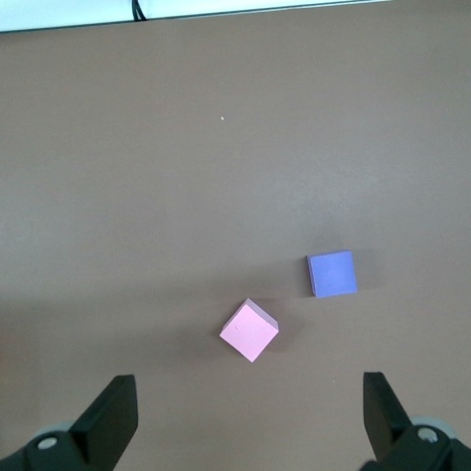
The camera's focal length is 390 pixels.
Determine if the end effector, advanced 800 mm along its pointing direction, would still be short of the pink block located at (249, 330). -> nope
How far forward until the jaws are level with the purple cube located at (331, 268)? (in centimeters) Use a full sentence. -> The approach-axis offset between the TCP and the purple cube located at (331, 268) is 38.1 cm.
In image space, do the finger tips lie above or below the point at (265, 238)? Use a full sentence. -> In the image, the finger tips are below the point at (265, 238).
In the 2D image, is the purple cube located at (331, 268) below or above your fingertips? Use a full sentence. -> In the 2D image, the purple cube located at (331, 268) is above the fingertips.
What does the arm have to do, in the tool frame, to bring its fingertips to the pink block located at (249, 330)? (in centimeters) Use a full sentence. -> Measured from the fingertips in gripper coordinates, the pink block located at (249, 330) lies 2.2 cm left, 11.4 cm down and 37.6 cm forward.
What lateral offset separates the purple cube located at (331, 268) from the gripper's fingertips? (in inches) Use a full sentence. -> Taken left-right from the claw, the purple cube located at (331, 268) is located 3.7 in right.
